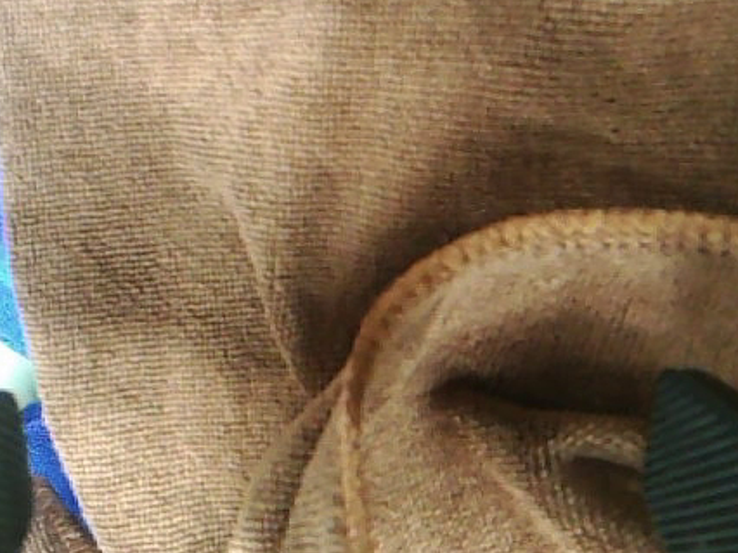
The towel seen at (300, 97), when compared with the stitched hem seen at (608, 236) in the photo, sits on the left.
the on-screen vertical direction for getting the towel seen at (300, 97) to the stitched hem seen at (608, 236) is down
